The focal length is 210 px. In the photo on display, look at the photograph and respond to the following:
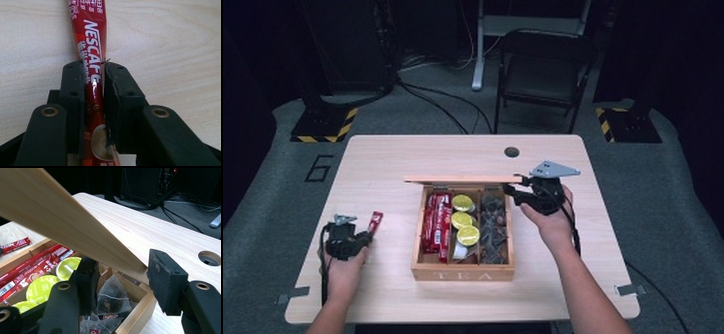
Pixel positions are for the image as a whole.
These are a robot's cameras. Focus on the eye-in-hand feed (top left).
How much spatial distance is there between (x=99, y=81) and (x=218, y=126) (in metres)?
0.07

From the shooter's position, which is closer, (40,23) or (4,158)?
(4,158)

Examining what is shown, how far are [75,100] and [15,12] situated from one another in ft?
0.27

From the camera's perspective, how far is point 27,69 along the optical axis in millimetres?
110

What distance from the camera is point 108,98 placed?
0.09m

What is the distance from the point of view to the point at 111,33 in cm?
13.2

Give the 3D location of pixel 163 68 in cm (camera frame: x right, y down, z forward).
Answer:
(3.1, -0.9, 13.2)

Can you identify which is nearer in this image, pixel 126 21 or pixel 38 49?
pixel 38 49

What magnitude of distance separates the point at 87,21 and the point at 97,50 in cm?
1.6

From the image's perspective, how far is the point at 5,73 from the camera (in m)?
0.11

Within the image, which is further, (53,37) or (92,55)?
(53,37)

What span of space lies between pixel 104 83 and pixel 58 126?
1.42 inches

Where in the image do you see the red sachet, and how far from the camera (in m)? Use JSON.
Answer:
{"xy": [88, 30], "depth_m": 0.099}

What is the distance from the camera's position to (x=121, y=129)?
7.7 cm

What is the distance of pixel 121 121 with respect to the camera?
76 mm

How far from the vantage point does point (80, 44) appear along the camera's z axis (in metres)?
0.10

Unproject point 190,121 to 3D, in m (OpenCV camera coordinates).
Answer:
(0.042, 0.021, 0.124)

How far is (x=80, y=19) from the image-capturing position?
0.327 feet
